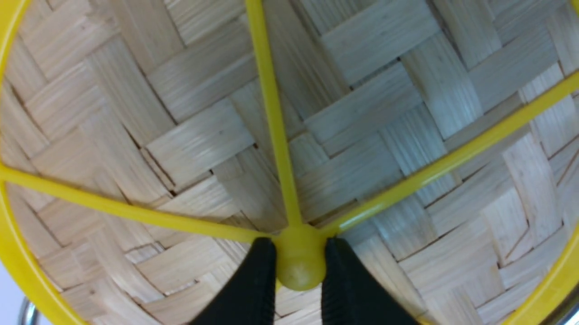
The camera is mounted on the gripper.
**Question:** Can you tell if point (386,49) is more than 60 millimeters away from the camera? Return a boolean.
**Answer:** True

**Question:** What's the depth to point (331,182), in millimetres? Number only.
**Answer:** 124

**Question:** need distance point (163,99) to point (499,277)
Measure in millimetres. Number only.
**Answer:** 126

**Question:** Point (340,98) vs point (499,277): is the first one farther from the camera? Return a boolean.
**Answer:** False

